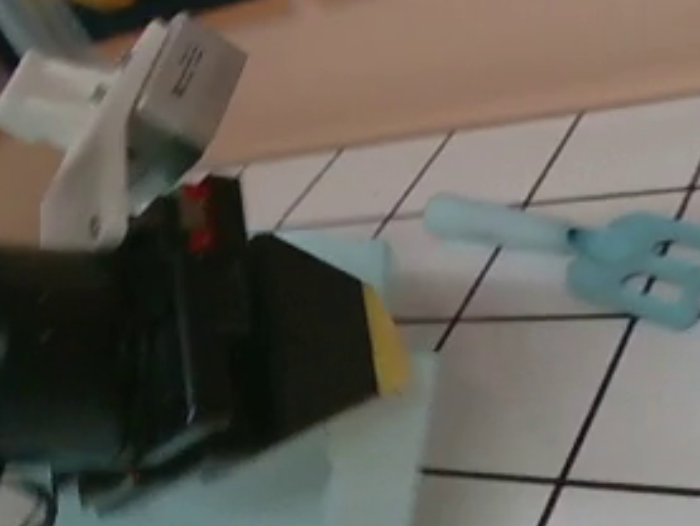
- Compared with the surface at x=625, y=458, is the paper box at x=357, y=514 farther from the camera? True or false?
= false
- The surface at x=120, y=39 is how far from the camera in inches? Digits only.
= 34.3
- In three-dimensional space, how far apart are the paper box at x=357, y=514 and the surface at x=501, y=77 in inches? Digits only.
= 17.1
- distance from camera to the surface at x=16, y=436 in inches? Digits only.
= 9.2
- What's the depth of the surface at x=665, y=461 in this frame in inches? Digits only.
= 14.6
